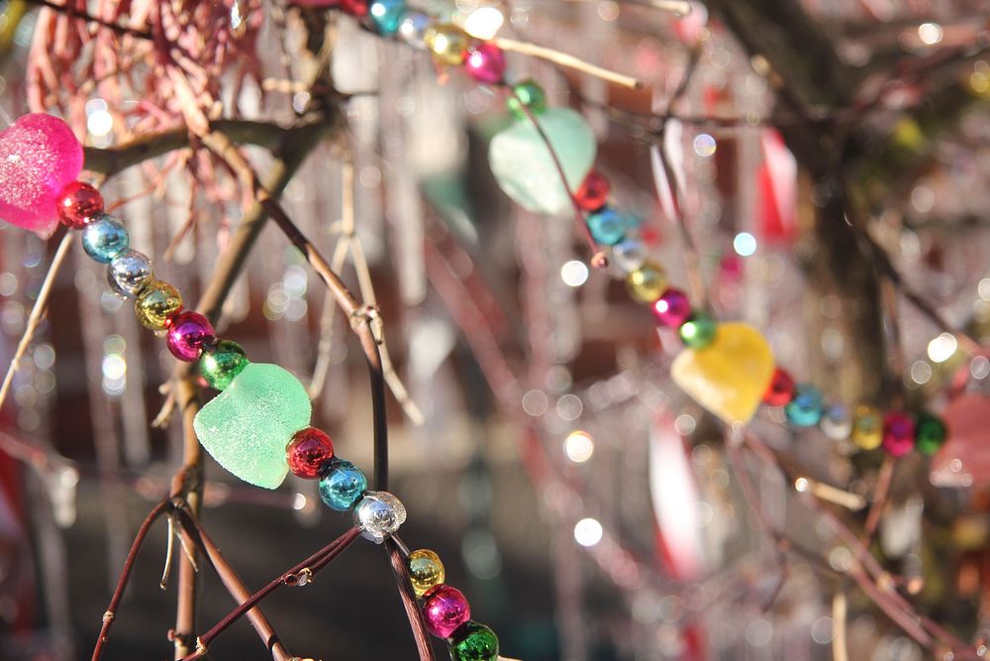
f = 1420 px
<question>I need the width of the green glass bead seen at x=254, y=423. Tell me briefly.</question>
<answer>Probably around 0.9 in.</answer>
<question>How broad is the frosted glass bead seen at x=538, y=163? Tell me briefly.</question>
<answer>1.0 in, roughly.</answer>
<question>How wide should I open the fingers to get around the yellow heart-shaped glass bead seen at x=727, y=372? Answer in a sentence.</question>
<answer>That'd be about 1.0 in.</answer>
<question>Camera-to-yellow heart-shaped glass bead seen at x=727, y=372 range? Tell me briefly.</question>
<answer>Roughly 14.5 in from the viewpoint.</answer>
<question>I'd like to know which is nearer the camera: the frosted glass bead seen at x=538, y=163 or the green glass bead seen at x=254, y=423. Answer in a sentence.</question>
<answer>That would be the green glass bead.</answer>
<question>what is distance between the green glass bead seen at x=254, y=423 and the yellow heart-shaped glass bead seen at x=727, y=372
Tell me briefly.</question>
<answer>About 5.3 in.</answer>
